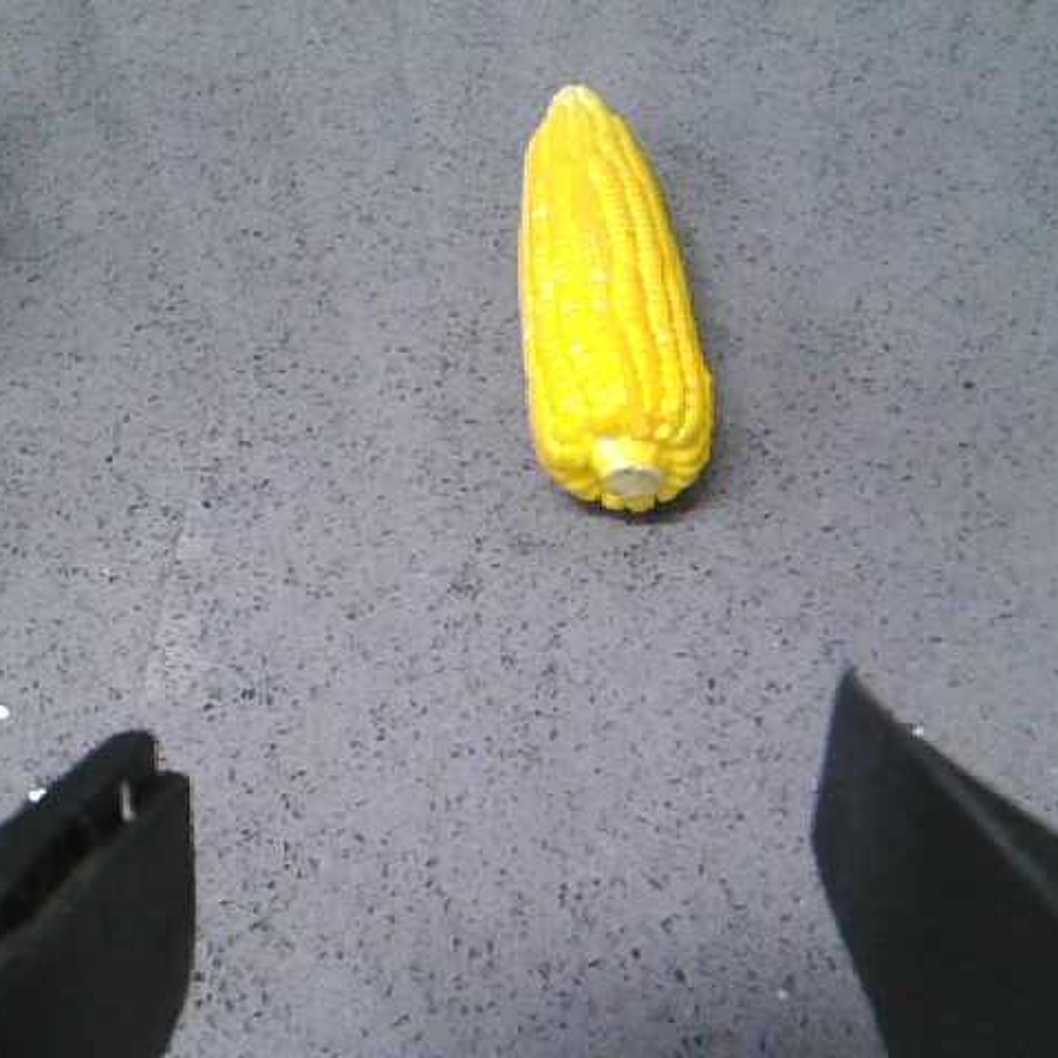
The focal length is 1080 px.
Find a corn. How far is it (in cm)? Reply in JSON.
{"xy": [622, 402], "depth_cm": 28.3}
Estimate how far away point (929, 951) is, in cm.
9.1
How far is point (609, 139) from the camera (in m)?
0.356
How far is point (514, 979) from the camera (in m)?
0.242
